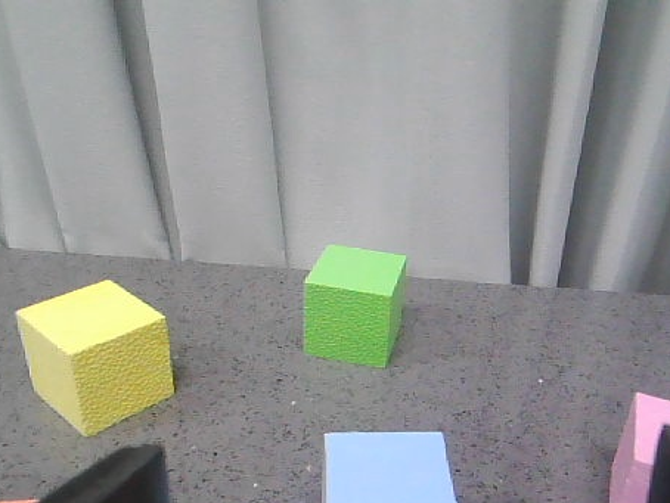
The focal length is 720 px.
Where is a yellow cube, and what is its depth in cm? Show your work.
Location: (96, 342)
Edge pixels: (32, 380), (166, 334)
Apparent span = √((166 - 32)² + (380 - 334)²) = 142 px
True span ≈ 8.7 cm
Distance = focal length × true span / apparent span = 720 × 8.7 / 142 = 44.1 cm
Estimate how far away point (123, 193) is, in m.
0.584
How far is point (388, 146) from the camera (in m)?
0.576
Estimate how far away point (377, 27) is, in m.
0.530
